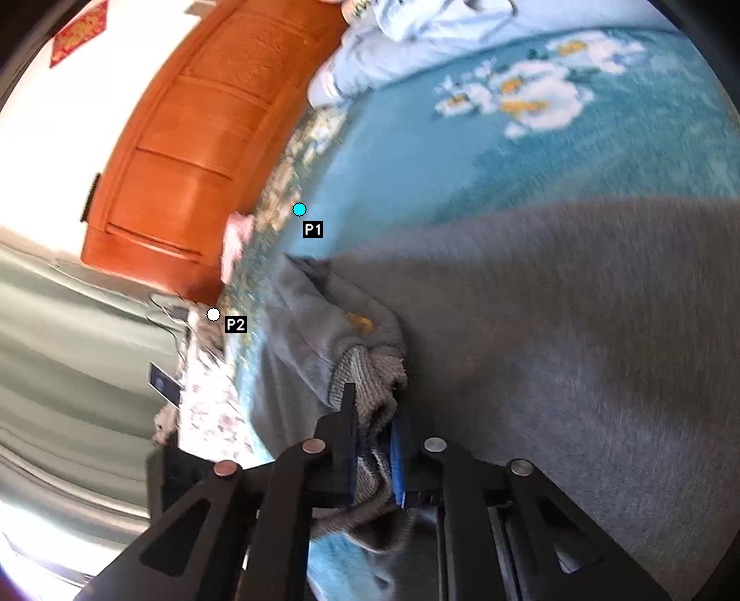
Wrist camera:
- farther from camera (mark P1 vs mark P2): mark P2
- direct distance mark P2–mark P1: 53 cm
